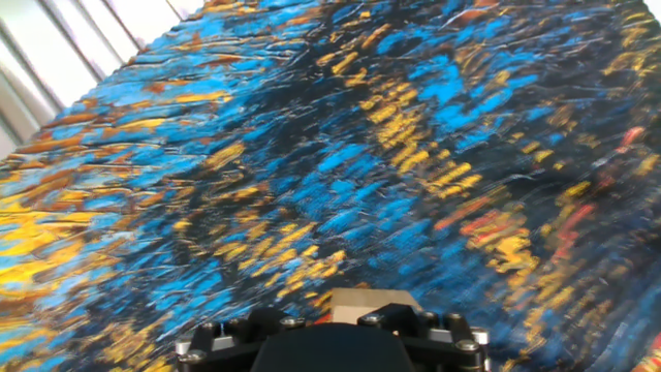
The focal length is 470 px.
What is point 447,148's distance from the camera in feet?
1.17

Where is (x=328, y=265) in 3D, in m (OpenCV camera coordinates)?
(-0.004, 0.055, 0.357)

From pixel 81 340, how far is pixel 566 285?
1.210 ft

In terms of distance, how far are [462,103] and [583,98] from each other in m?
0.09

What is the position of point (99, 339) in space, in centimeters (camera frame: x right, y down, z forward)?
(-17.5, 10.9, 34.9)

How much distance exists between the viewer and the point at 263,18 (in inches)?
13.98

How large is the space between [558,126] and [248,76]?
239mm

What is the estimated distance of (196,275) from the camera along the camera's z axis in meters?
0.35

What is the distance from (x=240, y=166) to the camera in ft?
1.16

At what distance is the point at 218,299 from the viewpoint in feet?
1.16

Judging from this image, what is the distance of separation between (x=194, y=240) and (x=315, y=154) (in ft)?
0.37

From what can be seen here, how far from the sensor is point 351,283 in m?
0.36

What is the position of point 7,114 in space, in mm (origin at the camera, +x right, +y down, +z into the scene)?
(-247, -59, 352)

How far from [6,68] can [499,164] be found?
14.97 inches

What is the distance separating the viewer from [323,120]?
356 mm

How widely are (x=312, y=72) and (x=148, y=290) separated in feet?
0.68

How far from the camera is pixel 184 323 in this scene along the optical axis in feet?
1.16

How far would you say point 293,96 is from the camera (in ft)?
1.17
